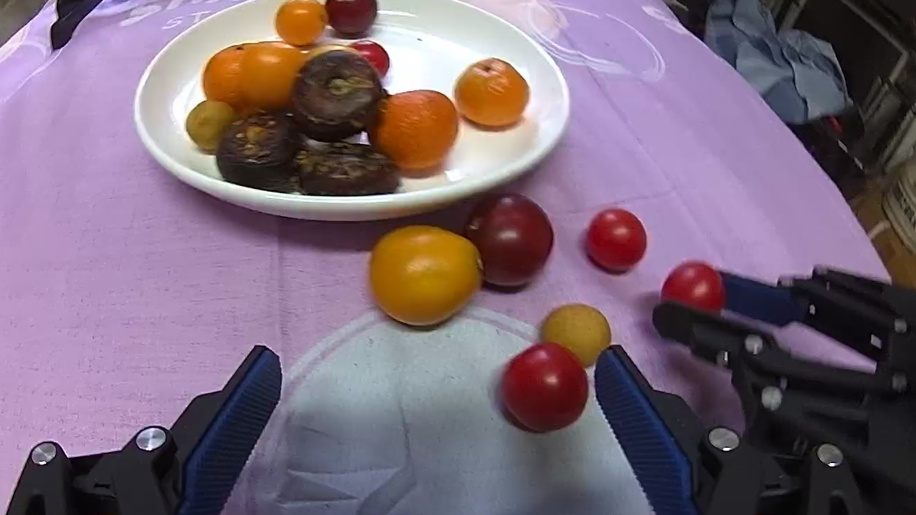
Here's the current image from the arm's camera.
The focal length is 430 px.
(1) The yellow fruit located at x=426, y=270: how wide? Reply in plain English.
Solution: Maybe 0.041 m.
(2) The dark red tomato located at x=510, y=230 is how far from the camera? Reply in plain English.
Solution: It's roughly 0.166 m from the lens.
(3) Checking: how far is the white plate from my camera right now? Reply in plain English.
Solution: That's 0.309 m.
